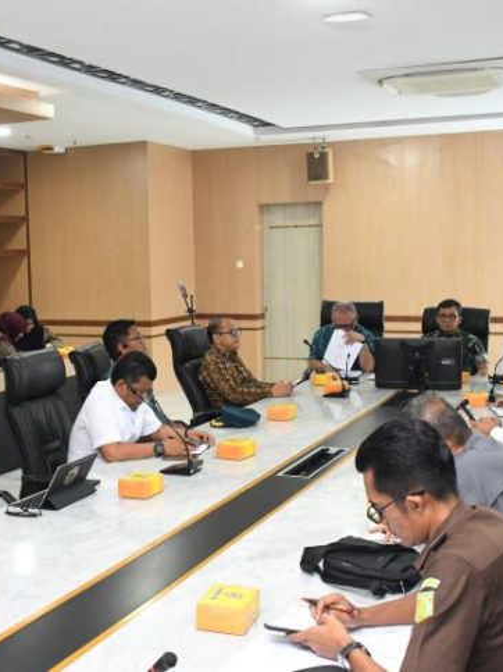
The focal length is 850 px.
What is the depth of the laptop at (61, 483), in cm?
283.2
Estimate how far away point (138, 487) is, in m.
2.863
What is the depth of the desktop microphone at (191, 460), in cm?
318.4
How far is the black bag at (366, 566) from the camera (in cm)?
210.2
